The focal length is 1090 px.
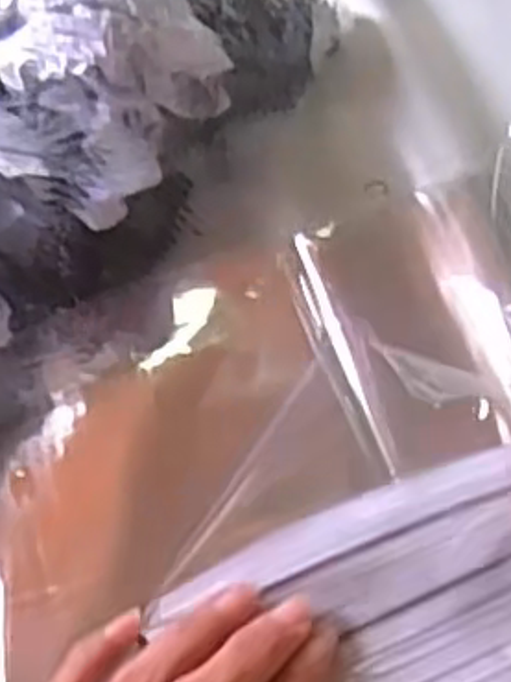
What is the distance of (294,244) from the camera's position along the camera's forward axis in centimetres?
60.9

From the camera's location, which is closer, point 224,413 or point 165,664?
point 165,664

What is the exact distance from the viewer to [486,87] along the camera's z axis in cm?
65.4

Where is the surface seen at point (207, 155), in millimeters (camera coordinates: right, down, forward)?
(-28, -108, 635)

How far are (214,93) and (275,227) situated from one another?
0.274 ft

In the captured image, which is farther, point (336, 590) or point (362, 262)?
point (362, 262)

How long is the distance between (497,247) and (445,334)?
6.2 centimetres

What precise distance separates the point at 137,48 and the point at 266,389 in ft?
0.626

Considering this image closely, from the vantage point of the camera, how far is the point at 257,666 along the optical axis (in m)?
0.297

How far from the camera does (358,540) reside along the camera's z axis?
0.326 metres

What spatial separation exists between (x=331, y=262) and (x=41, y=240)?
0.157 meters

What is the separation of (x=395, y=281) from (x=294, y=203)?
77 millimetres

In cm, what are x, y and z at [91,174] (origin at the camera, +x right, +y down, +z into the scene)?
(-8.4, -8.5, 56.0)

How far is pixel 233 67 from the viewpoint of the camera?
0.593 metres

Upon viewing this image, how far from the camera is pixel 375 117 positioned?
64.4 centimetres

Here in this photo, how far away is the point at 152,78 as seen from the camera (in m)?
0.591

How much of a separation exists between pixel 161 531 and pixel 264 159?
229mm

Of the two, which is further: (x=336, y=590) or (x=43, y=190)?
(x=43, y=190)

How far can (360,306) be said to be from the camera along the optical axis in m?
0.587

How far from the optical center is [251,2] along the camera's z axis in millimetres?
604

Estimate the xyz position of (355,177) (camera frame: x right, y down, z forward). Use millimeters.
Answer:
(58, -94, 628)
